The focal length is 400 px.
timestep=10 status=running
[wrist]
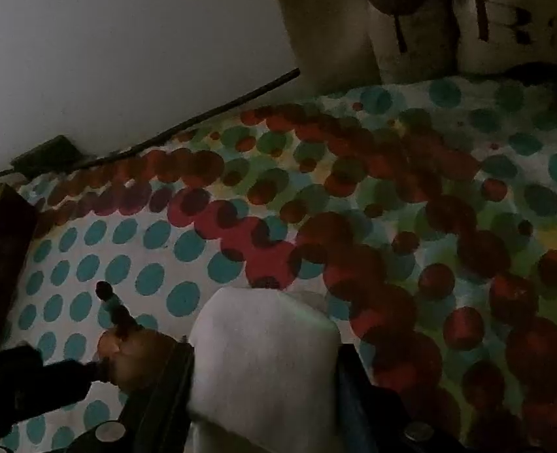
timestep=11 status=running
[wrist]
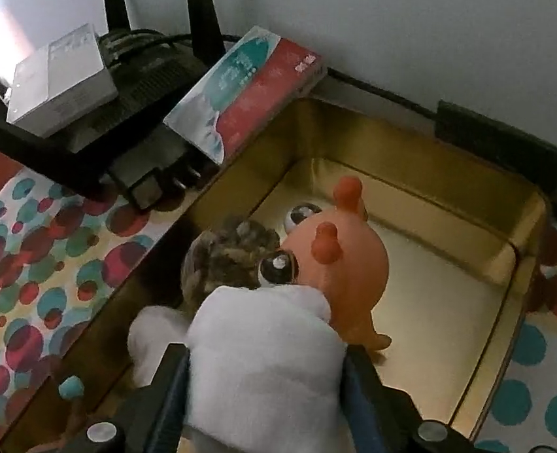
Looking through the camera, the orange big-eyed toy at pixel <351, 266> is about 13.3 centimeters away.
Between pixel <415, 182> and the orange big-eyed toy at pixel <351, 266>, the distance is 11.4 centimeters.
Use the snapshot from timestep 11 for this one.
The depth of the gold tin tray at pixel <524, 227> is 18.6 centimeters.
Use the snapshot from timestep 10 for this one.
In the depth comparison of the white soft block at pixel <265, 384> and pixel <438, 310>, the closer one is the white soft block at pixel <265, 384>.
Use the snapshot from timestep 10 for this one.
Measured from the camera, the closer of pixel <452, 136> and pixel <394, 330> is pixel <394, 330>.
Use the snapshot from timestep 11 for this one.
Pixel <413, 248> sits 21.7 centimeters from the camera.
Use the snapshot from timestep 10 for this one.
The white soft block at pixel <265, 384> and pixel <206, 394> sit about 1.6 centimeters from each other.
